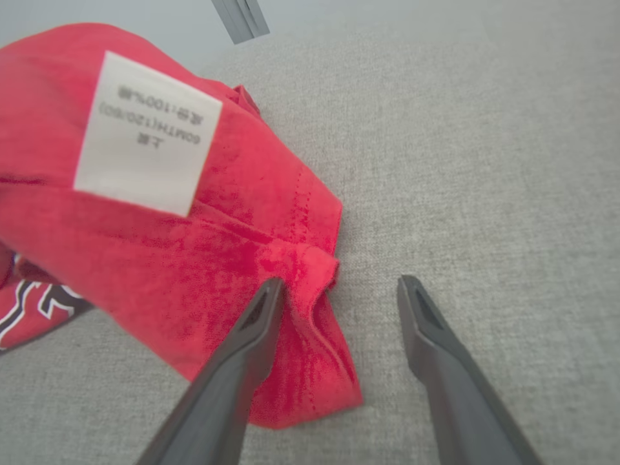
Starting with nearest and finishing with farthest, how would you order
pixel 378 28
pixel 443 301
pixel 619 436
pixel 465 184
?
pixel 619 436 → pixel 443 301 → pixel 465 184 → pixel 378 28

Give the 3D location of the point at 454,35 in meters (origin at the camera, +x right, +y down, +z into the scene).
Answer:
(0.083, -0.113, 0.183)

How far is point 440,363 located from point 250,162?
0.082 meters

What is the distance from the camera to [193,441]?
57mm

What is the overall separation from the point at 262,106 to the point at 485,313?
17.3cm

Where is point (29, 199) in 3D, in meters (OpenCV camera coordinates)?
(-0.065, -0.008, 0.078)

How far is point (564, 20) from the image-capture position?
15.9cm

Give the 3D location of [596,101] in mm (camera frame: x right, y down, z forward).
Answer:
(112, -52, 117)

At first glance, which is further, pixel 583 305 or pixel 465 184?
pixel 465 184

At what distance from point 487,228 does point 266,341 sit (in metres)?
0.078

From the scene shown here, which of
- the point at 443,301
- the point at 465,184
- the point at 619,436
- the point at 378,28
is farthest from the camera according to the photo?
the point at 378,28

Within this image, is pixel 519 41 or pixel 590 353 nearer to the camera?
pixel 590 353

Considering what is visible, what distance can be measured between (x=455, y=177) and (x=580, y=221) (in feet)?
0.140

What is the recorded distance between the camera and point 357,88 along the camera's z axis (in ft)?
0.588

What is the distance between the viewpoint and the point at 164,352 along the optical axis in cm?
9.5

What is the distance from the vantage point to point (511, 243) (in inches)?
3.74

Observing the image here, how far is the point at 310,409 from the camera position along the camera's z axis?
3.45 inches

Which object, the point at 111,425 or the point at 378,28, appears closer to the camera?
the point at 111,425

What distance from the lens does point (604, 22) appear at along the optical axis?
0.484 ft

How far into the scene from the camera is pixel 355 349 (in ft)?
0.309

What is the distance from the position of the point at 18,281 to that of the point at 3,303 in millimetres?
16

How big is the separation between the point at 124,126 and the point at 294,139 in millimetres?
100

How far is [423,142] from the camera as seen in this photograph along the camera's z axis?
135 millimetres
